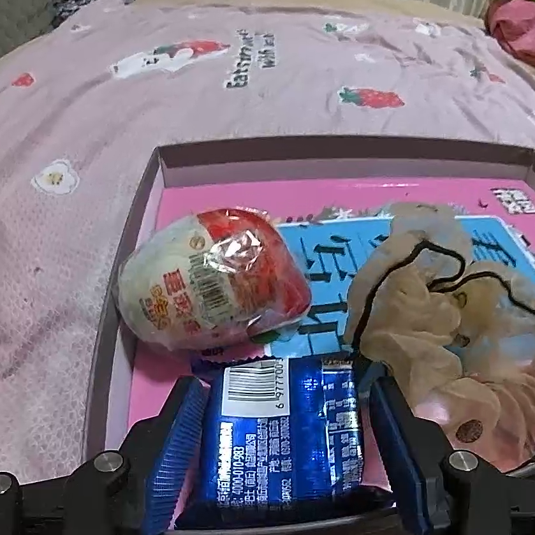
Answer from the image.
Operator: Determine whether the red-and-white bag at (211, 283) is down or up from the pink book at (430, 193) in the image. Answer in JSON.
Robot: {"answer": "down"}
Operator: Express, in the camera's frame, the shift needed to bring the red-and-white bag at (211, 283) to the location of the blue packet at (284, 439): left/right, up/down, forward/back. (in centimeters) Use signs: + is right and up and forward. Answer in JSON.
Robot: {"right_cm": 2.6, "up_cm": -4.7, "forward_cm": -2.3}
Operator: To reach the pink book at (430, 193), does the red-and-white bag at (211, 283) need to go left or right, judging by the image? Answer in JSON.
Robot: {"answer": "right"}
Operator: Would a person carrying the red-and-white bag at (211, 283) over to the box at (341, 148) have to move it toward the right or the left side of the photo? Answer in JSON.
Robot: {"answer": "right"}
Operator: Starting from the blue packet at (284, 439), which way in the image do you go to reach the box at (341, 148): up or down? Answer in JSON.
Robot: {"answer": "up"}
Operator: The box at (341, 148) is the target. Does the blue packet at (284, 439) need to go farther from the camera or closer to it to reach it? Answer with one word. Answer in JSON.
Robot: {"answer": "farther"}
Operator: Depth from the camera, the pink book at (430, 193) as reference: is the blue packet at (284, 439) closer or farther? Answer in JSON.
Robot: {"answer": "closer"}
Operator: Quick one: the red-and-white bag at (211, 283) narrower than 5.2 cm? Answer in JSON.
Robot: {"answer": false}
